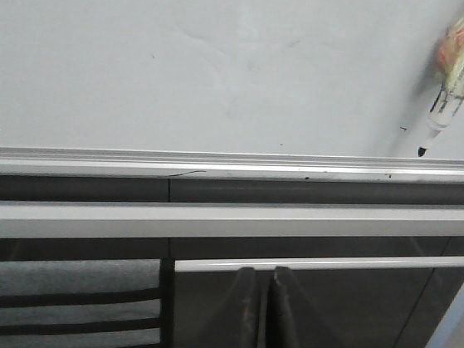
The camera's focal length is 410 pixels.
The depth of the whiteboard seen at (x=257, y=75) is 24.6 cm.
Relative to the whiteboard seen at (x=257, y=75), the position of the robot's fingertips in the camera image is lower.
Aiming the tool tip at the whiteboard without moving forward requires 0.3 cm to the left and 4.4 cm up.
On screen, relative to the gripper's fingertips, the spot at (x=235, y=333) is lower.
